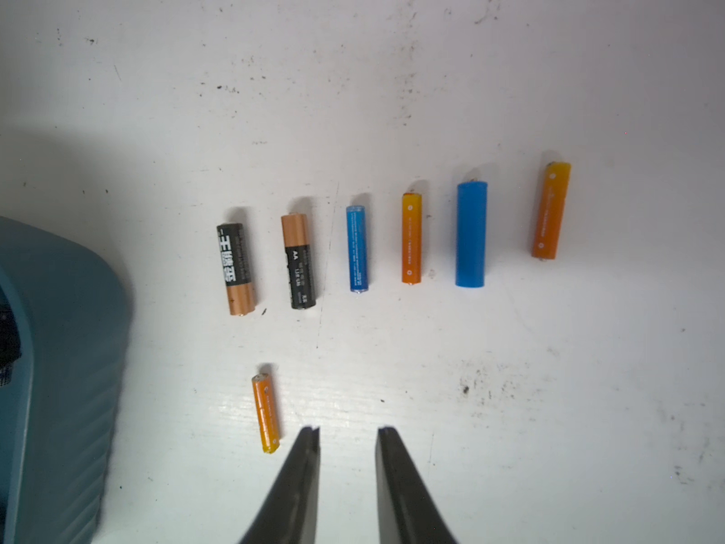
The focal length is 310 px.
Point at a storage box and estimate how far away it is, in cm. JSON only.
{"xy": [65, 329], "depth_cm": 14.3}
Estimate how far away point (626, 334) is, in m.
0.157
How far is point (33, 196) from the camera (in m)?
0.195
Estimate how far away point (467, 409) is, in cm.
17.2
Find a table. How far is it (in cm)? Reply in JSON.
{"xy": [563, 376], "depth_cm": 16.3}
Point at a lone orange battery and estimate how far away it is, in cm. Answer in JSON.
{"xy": [265, 414], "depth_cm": 18.3}
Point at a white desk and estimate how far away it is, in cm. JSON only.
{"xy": [516, 424], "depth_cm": 17.0}
